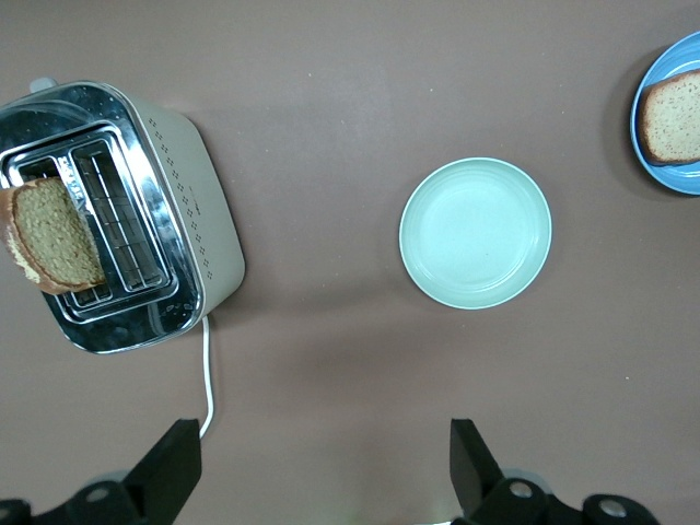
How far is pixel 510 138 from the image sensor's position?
553 mm

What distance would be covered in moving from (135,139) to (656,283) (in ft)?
2.198

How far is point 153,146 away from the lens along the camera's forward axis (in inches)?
15.55

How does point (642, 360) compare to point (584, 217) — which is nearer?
point (584, 217)

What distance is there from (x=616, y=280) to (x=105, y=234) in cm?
63.3

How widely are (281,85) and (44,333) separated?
0.486 metres

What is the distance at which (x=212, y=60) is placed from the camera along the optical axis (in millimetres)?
537

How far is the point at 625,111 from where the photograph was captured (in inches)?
21.46

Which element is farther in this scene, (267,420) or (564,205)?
(267,420)

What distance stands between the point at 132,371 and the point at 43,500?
0.268 metres

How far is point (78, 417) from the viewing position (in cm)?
63.0

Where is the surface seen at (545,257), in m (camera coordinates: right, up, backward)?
(0.254, 0.013, -0.561)

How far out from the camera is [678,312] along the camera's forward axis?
1.950 feet

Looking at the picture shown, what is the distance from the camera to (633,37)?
52.9 centimetres

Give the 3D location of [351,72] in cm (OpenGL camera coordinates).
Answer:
(-0.3, 24.8, -53.9)

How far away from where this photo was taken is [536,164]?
559mm

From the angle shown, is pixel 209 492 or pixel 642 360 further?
pixel 209 492
